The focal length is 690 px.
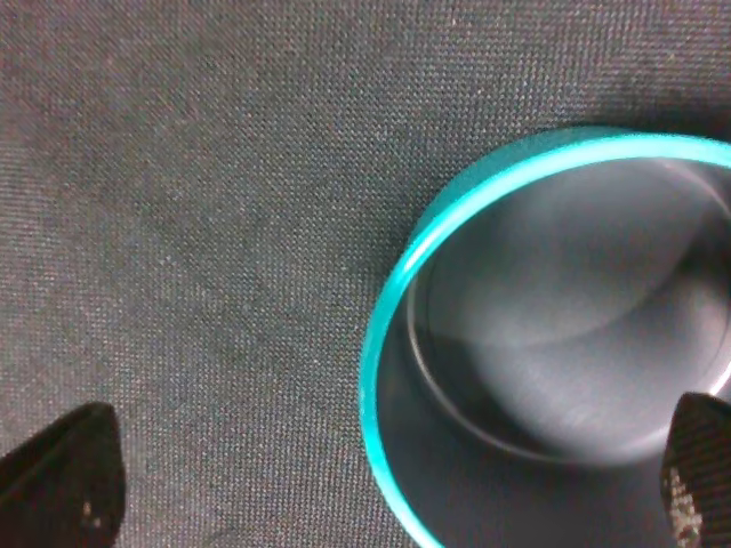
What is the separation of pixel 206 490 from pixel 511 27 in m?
0.17

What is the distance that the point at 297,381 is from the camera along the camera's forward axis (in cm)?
22.0

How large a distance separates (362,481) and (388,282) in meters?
0.10

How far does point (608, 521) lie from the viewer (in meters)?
0.21

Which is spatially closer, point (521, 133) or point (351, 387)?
point (521, 133)

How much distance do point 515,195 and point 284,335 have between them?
0.08 meters

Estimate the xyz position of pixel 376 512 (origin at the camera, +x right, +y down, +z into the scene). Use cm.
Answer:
(0.4, 7.9, 23.0)

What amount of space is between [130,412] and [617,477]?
0.512ft

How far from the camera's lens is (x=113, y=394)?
0.753ft

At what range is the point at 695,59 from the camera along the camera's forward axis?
0.602 feet

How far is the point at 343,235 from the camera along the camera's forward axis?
206 millimetres

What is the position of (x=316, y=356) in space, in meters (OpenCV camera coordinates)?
(-0.015, 0.027, 0.218)

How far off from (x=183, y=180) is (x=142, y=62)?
0.114 ft

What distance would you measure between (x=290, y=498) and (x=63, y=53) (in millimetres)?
155

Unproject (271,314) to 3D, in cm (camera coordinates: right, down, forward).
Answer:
(-2.9, 1.4, 21.6)

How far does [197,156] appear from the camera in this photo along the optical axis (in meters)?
0.20

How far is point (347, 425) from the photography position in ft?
0.73

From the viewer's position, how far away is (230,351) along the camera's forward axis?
0.722ft

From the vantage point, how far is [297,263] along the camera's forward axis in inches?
8.28

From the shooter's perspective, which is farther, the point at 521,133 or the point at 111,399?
the point at 111,399

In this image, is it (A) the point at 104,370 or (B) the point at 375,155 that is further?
(A) the point at 104,370
